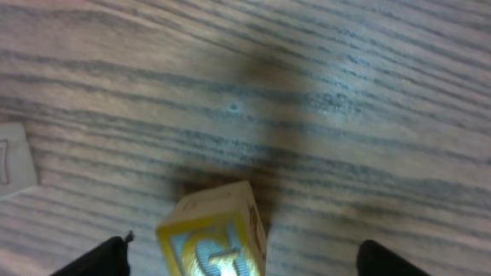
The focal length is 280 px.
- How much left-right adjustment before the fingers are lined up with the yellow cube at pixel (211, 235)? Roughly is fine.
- Close to 0.01 m to the left.
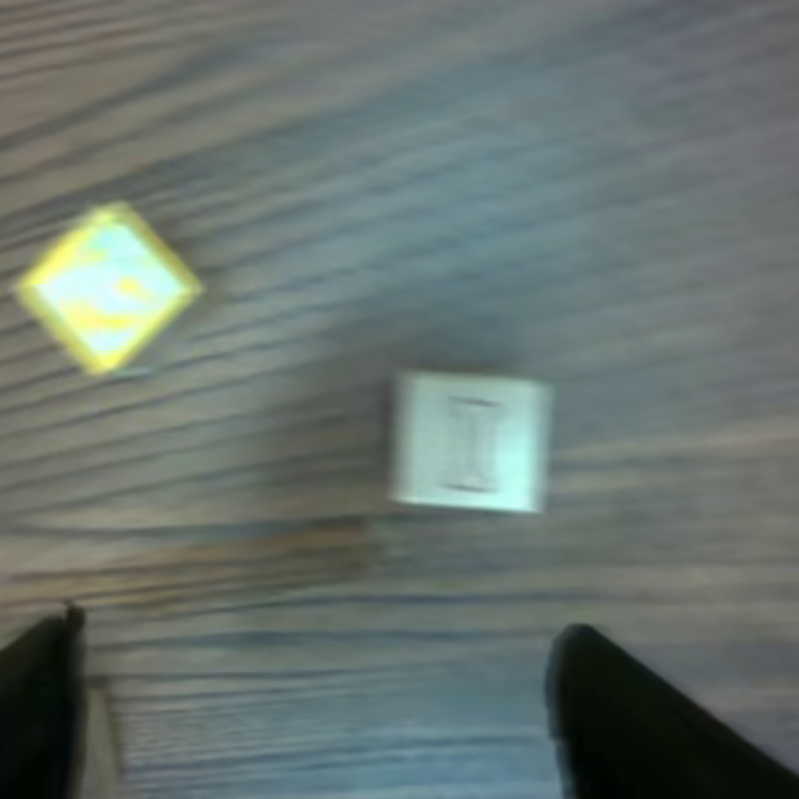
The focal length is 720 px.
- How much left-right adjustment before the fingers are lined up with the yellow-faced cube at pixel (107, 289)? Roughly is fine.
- Close to 0.05 m to the left.
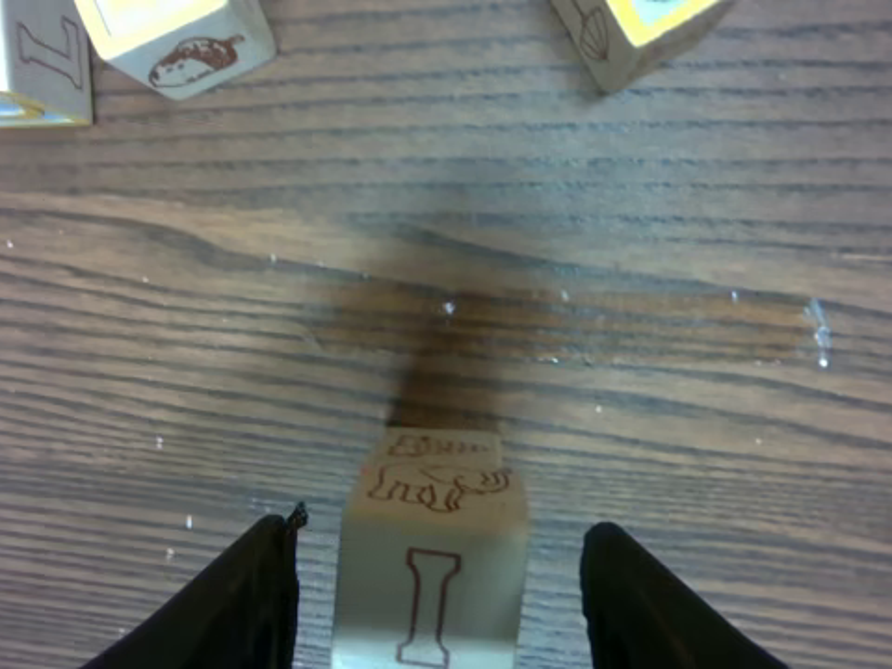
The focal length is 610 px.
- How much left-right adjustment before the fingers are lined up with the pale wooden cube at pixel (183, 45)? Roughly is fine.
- Close to 0.06 m to the left.
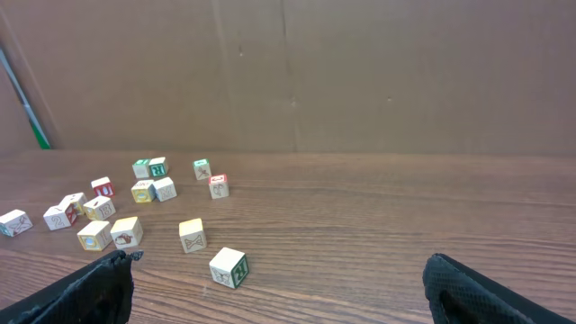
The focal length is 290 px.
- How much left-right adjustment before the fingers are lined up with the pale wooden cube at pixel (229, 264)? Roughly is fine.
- Close to 0.06 m to the left.
